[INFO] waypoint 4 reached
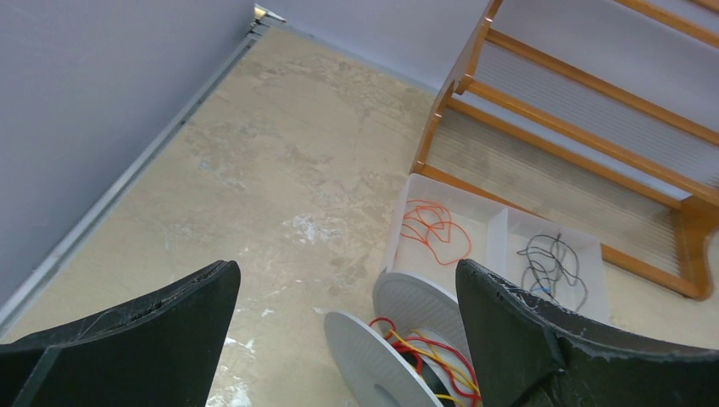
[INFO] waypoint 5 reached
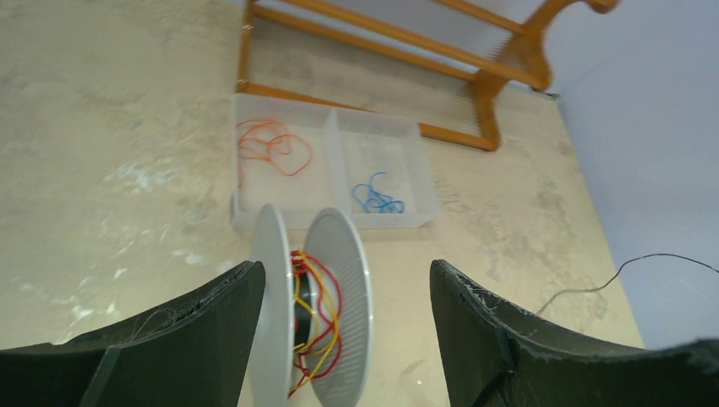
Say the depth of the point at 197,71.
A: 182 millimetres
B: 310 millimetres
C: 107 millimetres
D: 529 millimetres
D
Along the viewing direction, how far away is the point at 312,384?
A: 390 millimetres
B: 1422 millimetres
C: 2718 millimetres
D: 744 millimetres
A
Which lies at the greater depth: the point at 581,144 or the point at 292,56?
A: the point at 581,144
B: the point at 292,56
A
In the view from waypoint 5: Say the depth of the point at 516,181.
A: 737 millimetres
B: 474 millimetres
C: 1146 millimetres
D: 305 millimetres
A
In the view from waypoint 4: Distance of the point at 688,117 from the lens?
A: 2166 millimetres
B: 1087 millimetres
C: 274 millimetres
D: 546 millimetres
D
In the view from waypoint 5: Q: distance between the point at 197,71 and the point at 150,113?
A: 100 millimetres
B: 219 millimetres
A
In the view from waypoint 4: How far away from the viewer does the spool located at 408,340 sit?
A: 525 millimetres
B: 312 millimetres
B
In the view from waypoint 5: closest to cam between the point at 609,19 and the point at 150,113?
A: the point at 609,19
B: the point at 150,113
B
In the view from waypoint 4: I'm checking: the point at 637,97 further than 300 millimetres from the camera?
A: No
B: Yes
B
